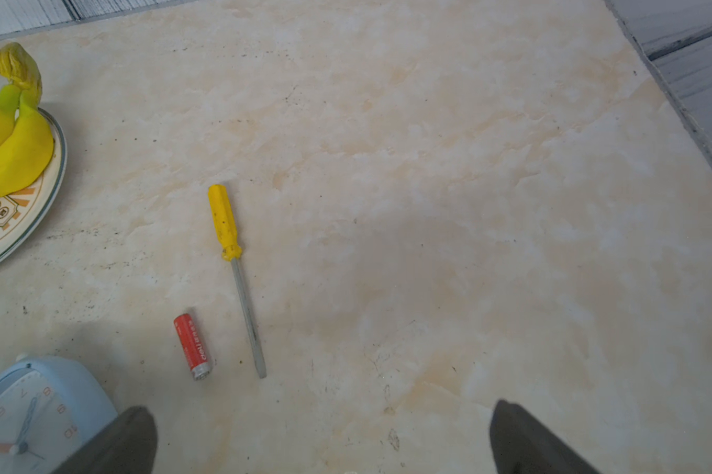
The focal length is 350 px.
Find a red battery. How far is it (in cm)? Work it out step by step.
Pixel: (190, 339)
Edges: (180, 315), (204, 377)
Apparent size = sqrt((204 - 180)^2 + (377 - 315)^2) = 66 px
Physical size ≈ 4.7 cm
Depth = focal length * physical size / apparent size = 350 * 4.7 / 66 = 24.9 cm
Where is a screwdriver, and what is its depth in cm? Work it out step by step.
Pixel: (224, 224)
Edges: (214, 185), (264, 377)
Apparent size = sqrt((264 - 214)^2 + (377 - 185)^2) = 198 px
Physical size ≈ 15.4 cm
Depth = focal length * physical size / apparent size = 350 * 15.4 / 198 = 27.2 cm
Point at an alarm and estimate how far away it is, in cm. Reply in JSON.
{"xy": [43, 409], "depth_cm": 24.5}
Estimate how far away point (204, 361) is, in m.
0.261
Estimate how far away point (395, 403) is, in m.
0.243
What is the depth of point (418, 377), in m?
0.248
